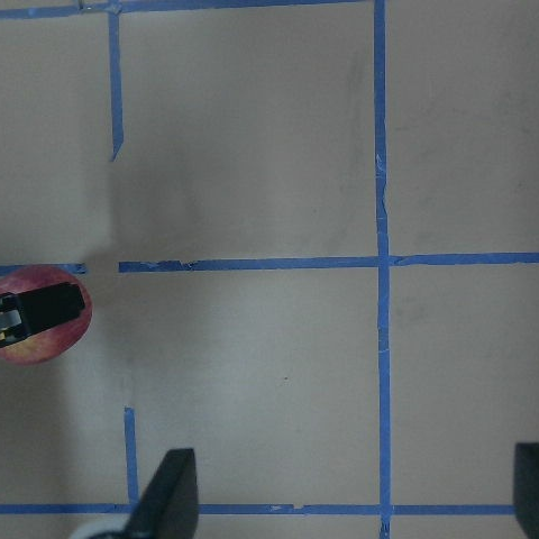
Where does the apple sit, left or right, with respect to the gripper?
A) right B) left
B
Tool tip moves 200mm along its heading. Still short of the apple afterwards?
A) Yes B) No
A
